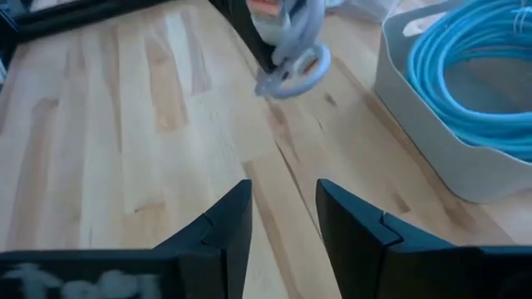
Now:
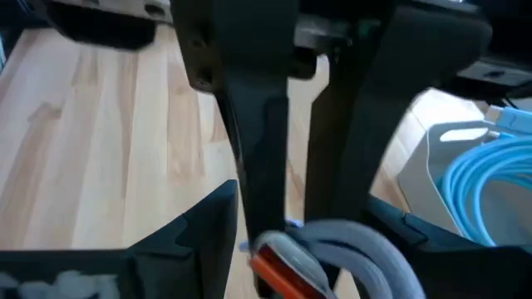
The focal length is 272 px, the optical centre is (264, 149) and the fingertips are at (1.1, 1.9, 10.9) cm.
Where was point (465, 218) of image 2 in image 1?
[434, 94]
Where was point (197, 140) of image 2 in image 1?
[179, 98]
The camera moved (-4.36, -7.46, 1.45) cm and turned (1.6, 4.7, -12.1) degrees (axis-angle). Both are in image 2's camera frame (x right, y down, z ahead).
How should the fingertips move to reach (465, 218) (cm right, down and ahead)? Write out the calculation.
Same point in image 1: (434, 94)
Lens distortion: small
Without the rotation = (434, 94) rotated by (-1.6, -4.7, 12.1) degrees = (410, 137)
Parallax in y = 137 - 218 = -81 px
Pixels from centre = 137 - 149 = -12 px
Depth = (focal length * move down - pixels from centre * move ahead) / parallax = (272 * (-7.46) - (-12) * 1.45) / (-81) = (-2029.12 - (-17.4)) / (-81) = -2011.72 / (-81) = 24.8 cm
Right of the camera ~ 18.6 cm
Down from the camera ~ 6.4 cm
From the fingertips = (right, down, depth) - fingertips = (18.6, 6.4, 24.8) - (1.1, 1.9, 10.9) = (17.5, 4.5, 13.9) cm
Would closing now pinch that exact spot? no
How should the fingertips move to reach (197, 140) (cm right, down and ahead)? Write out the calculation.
Same point in image 1: (179, 98)
Lens distortion: small
Without the rotation = (179, 98) rotated by (-1.6, -4.7, 12.1) degrees = (167, 85)
Parallax in y = 85 - 140 = -55 px
Pixels from centre = 85 - 149 = -64 px
Depth = (focal length * move down - pixels from centre * move ahead) / parallax = (272 * (-7.46) - (-64) * 1.45) / (-55) = (-2029.12 - (-92.8)) / (-55) = -1936.32 / (-55) = 35.2 cm
Right of the camera = (x - centre x) * depth / focal length = (197 - 264) * 35.2 / 272 = -8.7 cm
Down from the camera = (y - centre y) * depth / focal length = (140 - 149) * 35.2 / 272 = -1.2 cm
From the fingertips = (right, down, depth) - fingertips = (-8.7, -1.2, 35.2) - (1.1, 1.9, 10.9) = (-9.8, -3.1, 24.3) cm
Would closing now pinch that exact spot? no
